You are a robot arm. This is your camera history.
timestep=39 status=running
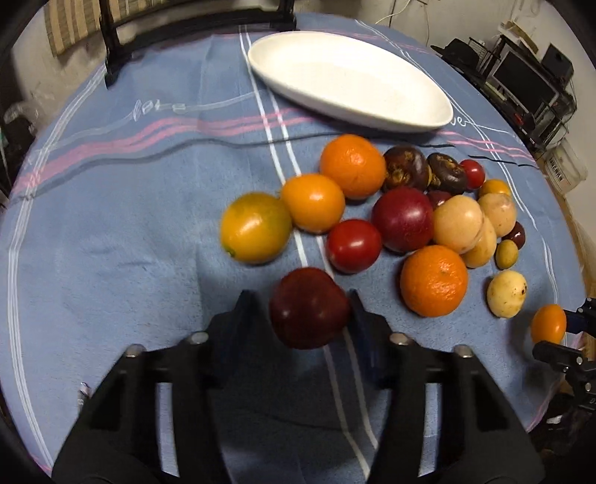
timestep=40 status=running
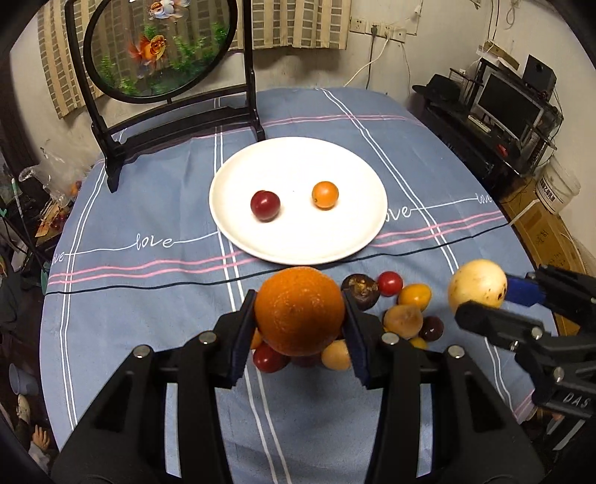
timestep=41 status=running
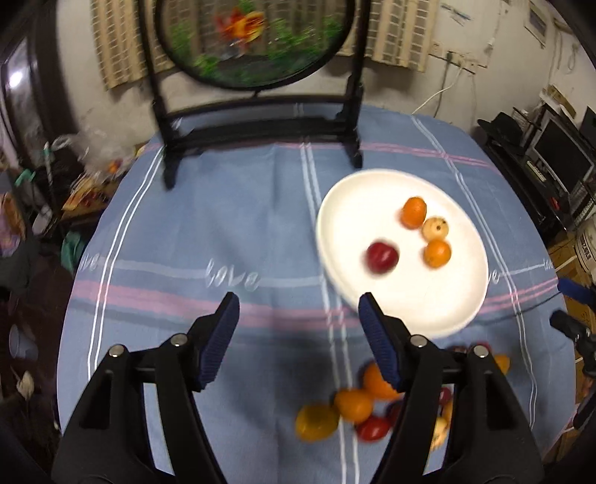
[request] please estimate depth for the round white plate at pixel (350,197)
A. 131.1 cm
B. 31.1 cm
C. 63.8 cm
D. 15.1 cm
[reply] B
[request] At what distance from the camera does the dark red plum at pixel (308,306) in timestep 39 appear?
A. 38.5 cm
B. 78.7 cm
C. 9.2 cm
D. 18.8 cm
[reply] C
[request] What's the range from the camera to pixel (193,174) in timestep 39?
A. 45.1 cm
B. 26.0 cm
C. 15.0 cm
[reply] C
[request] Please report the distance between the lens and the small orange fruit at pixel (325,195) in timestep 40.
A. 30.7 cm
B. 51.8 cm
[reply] A
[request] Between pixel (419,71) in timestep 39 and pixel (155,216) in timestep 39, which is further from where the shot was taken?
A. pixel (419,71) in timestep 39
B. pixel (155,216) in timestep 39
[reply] A
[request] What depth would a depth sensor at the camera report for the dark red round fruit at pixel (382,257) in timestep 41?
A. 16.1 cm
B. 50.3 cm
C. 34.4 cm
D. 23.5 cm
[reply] D
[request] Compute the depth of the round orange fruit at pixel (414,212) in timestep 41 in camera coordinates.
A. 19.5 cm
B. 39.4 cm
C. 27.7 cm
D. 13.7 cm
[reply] C
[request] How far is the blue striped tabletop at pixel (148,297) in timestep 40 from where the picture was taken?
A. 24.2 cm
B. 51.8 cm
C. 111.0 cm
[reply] A
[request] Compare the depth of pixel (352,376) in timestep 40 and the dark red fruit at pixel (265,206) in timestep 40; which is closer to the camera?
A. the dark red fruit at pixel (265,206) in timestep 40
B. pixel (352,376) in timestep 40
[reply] B
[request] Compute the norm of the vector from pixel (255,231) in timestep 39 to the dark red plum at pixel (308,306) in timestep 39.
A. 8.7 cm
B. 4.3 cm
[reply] B
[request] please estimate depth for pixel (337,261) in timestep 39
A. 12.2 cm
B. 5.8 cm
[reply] A
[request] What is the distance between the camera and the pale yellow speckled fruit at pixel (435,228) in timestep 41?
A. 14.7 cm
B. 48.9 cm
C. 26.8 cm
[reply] C
